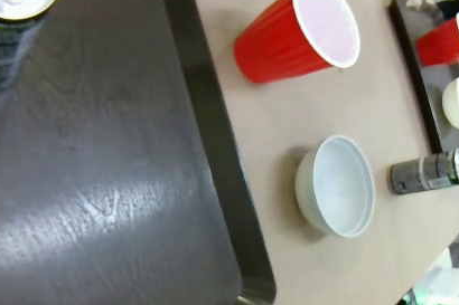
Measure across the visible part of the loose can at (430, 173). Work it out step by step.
True size: about 4.9 cm
Opposite edges: (426, 156), (435, 189)
Size in the image = sqrt((435 - 426)^2 + (189 - 156)^2) = 34 px
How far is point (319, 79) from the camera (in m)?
0.534
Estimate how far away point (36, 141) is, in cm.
27.6
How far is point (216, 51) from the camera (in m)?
0.423
